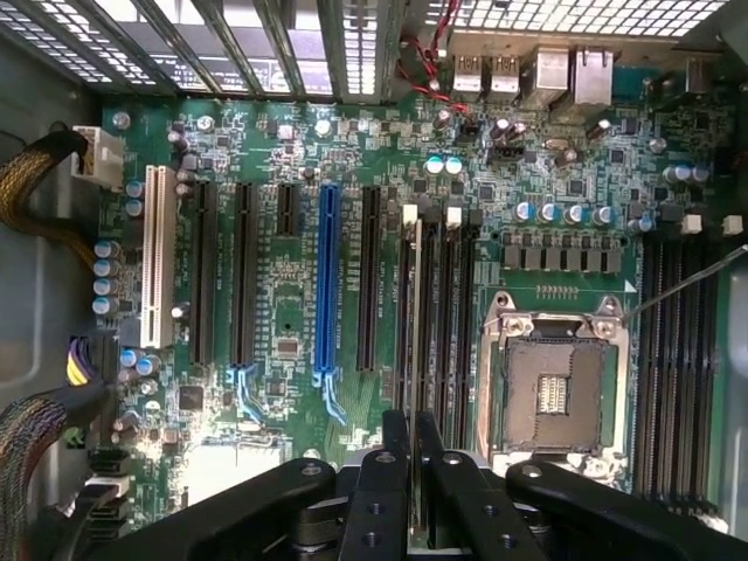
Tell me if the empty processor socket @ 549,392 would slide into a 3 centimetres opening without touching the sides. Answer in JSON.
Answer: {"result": false}
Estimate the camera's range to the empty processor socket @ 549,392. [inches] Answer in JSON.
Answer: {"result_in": 9}
